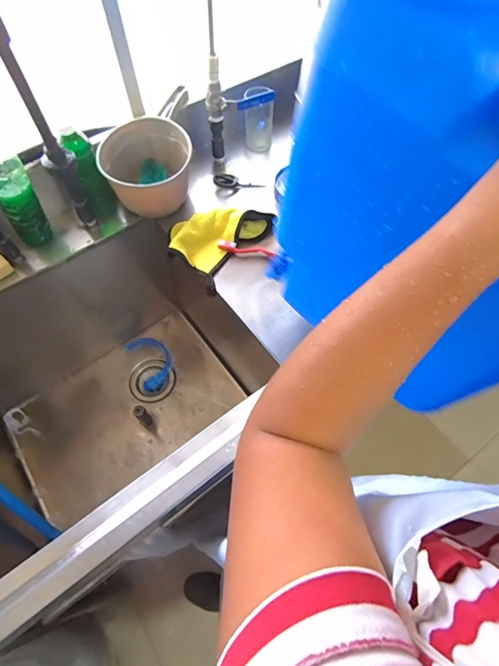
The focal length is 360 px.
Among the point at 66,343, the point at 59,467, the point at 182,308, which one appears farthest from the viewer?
the point at 182,308

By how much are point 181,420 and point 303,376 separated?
696mm

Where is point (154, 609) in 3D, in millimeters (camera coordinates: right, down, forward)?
(-294, 853, 1124)

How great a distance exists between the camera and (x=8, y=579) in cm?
42.7

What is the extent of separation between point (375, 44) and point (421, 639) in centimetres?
33.2

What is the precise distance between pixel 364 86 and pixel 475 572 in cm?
30.3

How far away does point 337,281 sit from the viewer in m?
0.412

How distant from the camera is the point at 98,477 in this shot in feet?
2.662

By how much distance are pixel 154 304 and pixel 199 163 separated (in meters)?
0.396

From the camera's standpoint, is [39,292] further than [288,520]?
Yes

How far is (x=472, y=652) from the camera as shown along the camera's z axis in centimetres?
14.0

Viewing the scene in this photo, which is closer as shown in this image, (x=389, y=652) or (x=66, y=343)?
(x=389, y=652)

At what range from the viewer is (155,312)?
1035 millimetres

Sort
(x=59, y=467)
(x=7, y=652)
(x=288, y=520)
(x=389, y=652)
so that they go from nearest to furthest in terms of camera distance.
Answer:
(x=389, y=652) → (x=288, y=520) → (x=7, y=652) → (x=59, y=467)

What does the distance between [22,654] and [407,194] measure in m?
0.870

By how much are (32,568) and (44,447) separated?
0.455 metres

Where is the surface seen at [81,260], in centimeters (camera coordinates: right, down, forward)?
(-41.5, -17.8, 89.9)

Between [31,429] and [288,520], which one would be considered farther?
[31,429]

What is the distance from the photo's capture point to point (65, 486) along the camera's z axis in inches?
31.56

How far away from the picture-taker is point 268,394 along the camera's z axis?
0.831 feet

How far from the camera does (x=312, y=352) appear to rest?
24.0 cm

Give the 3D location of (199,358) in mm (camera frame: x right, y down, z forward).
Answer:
(-132, 66, 951)

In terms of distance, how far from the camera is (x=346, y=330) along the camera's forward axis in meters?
0.228
